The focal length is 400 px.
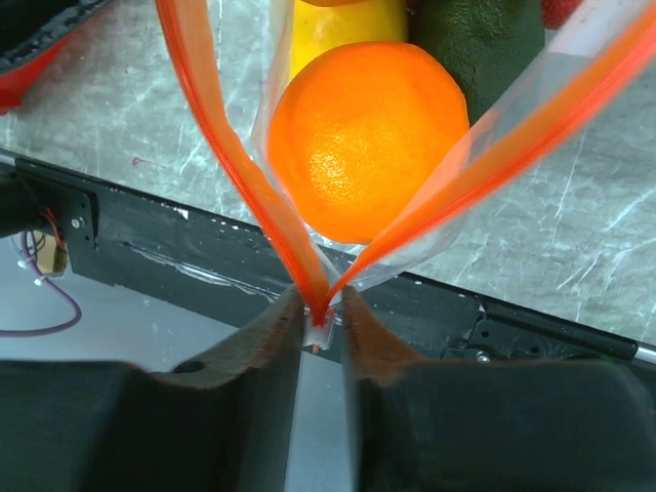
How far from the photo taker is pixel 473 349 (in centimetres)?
35.0

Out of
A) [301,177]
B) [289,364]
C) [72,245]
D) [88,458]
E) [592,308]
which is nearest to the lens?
[88,458]

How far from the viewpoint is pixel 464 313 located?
345 mm

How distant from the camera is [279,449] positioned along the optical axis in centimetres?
9.8

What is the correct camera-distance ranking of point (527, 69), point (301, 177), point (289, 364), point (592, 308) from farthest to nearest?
point (592, 308), point (527, 69), point (301, 177), point (289, 364)

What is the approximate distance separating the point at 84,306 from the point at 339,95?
0.524 m

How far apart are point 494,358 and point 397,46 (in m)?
0.295

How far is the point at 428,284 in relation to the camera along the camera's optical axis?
348 mm

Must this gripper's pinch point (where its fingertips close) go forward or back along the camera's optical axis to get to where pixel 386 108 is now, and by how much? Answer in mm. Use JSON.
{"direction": "back", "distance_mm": 26}

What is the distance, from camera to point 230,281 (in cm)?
41.5

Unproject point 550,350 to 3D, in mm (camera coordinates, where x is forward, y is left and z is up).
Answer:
(326, -175, -86)

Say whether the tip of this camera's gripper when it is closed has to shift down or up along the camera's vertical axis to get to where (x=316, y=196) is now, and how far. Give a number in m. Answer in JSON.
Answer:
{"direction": "up", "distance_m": 0.034}

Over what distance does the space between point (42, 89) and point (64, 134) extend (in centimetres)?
4.7

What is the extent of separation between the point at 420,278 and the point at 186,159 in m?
0.245

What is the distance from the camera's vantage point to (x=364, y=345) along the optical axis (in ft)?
0.292

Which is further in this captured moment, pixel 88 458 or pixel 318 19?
pixel 318 19

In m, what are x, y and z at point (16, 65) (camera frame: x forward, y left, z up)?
(0.078, 0.062, 0.035)

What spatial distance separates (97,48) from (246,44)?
157 millimetres

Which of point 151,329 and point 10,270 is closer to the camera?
point 151,329

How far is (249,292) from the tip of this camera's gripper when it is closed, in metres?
0.275

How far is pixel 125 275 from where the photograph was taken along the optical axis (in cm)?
46.4

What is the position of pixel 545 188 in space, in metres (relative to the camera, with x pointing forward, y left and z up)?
(0.289, -0.152, 0.041)

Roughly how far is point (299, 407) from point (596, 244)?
1.105ft

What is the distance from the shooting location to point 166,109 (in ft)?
1.207

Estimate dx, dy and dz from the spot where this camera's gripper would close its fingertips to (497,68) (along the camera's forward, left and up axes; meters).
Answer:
(0.005, -0.068, 0.086)

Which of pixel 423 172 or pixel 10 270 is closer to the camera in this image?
pixel 423 172

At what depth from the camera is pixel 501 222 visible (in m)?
0.308
